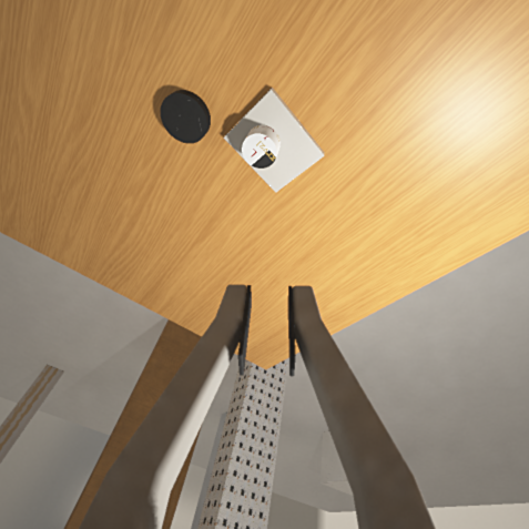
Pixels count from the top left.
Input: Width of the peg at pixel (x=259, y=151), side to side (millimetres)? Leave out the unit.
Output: 40
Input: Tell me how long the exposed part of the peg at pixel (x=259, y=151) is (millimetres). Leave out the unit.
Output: 28
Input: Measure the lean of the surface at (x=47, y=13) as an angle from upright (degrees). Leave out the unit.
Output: 90
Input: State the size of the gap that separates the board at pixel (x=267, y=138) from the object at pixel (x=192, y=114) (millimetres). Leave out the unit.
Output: 20
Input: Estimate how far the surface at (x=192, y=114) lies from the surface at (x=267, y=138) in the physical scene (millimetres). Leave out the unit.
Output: 95
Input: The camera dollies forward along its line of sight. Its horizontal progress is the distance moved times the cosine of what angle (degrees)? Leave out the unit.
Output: 46
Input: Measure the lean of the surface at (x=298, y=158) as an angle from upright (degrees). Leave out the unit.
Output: 90
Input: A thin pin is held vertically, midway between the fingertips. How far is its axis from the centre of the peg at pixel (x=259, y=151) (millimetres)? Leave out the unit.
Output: 62
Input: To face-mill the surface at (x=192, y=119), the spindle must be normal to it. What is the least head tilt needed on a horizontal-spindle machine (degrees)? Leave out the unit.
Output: 90
